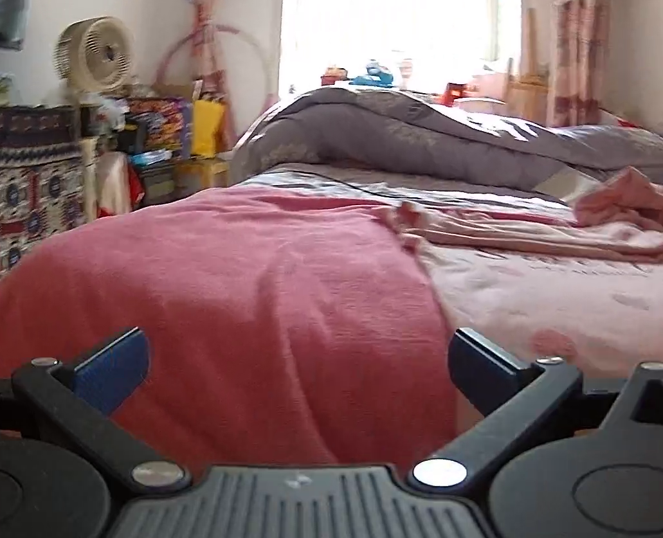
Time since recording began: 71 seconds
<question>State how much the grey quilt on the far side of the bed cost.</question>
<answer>Can't tell from a photo.</answer>
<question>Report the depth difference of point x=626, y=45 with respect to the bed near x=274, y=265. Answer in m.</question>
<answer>1.9</answer>
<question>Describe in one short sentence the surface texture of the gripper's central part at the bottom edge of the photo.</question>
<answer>It has a row of raised vertical ridges.</answer>
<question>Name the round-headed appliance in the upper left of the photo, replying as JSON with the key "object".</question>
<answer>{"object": "fan"}</answer>
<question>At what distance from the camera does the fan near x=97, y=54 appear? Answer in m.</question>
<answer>1.3</answer>
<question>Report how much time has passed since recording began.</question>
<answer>71 seconds</answer>
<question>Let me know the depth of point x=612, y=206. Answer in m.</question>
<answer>0.7</answer>
